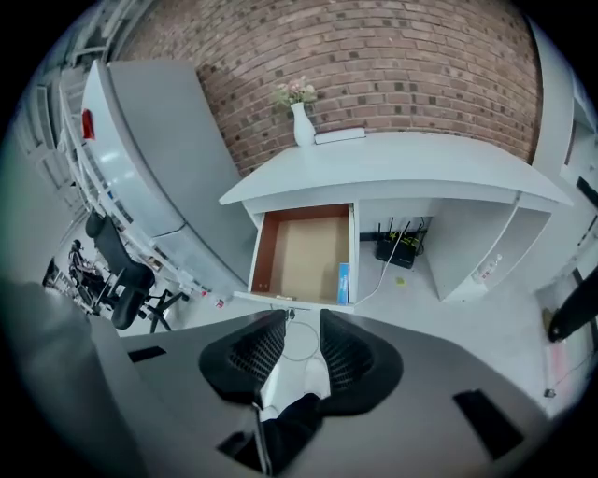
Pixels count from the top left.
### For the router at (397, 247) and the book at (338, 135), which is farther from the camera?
router

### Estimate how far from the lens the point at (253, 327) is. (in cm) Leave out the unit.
7.3

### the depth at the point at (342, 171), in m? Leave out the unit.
0.297

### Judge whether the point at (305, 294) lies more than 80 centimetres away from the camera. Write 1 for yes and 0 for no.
0

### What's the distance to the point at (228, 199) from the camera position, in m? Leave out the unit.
0.361

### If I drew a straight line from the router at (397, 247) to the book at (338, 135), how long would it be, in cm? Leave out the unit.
83.0

